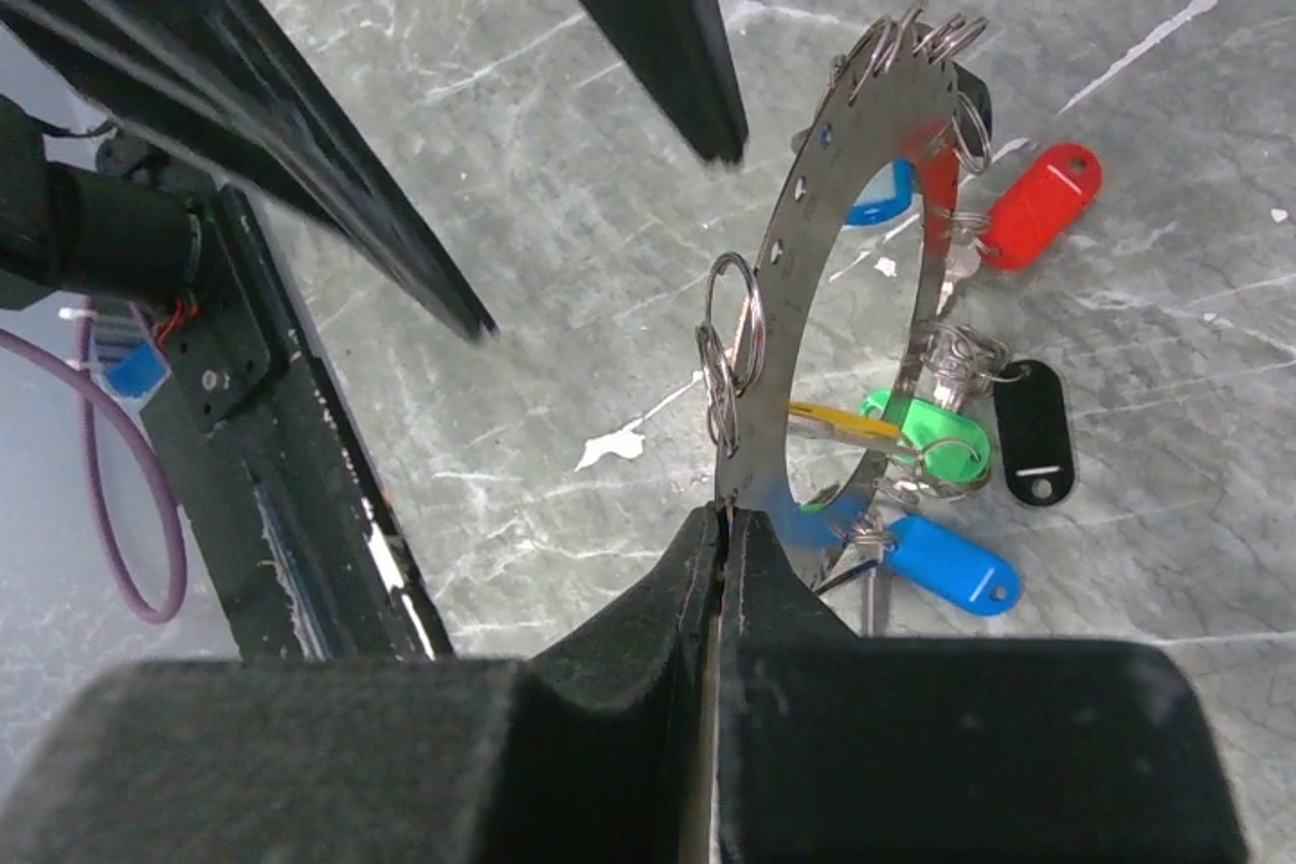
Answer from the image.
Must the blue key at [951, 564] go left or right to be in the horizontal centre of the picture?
left

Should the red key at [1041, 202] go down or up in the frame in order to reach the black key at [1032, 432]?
down

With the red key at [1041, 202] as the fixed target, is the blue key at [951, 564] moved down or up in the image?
up

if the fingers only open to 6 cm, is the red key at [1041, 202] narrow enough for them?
yes

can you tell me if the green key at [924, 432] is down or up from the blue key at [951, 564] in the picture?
up

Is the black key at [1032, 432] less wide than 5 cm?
yes

